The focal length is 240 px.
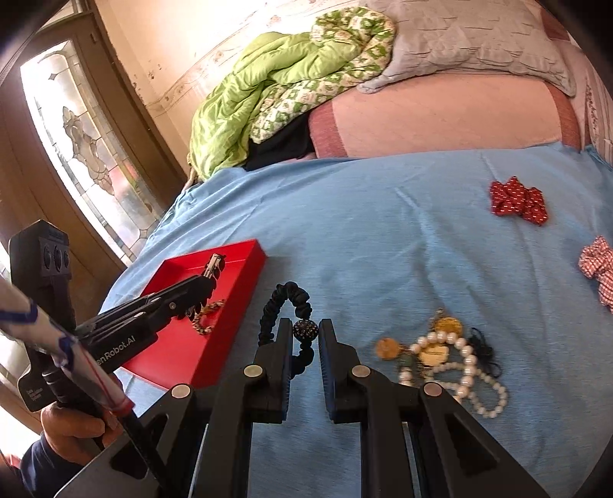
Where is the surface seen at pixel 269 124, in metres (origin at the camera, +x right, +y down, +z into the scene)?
(-0.097, -0.416, 0.609)

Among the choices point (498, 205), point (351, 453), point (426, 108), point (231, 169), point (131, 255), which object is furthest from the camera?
point (131, 255)

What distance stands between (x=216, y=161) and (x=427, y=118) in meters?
0.641

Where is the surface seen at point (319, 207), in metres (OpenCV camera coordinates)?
(0.031, -0.101, 0.411)

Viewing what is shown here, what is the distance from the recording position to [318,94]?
0.500m

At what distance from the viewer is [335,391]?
0.227ft

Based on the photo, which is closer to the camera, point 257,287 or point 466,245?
point 466,245

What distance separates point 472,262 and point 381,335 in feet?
0.434

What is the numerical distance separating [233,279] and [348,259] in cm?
17.4

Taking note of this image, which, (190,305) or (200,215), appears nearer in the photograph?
(190,305)

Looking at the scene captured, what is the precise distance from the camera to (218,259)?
192mm

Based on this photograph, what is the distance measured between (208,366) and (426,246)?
279 millimetres

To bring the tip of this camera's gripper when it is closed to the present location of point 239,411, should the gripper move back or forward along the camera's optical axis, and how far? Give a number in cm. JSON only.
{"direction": "back", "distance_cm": 7.4}

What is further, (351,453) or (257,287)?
(257,287)

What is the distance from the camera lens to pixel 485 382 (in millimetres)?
123

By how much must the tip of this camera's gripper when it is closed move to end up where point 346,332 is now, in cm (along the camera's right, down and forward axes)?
(4.2, 2.9, 8.7)

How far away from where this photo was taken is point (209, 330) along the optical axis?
272 millimetres

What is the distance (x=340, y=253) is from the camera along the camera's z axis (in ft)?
0.993

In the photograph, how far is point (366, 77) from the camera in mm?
435

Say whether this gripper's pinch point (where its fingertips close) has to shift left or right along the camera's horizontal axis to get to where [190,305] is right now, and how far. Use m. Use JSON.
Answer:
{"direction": "left", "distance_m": 0.084}

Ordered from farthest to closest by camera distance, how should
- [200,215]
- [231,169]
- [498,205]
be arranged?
[231,169], [200,215], [498,205]

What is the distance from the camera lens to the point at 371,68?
409 millimetres

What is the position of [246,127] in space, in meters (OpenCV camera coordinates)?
(-0.185, -0.450, 0.665)

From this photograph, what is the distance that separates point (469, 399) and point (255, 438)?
0.586ft

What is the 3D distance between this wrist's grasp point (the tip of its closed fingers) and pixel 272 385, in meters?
0.059

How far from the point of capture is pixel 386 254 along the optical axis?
27.0 centimetres

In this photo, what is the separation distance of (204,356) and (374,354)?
165 mm
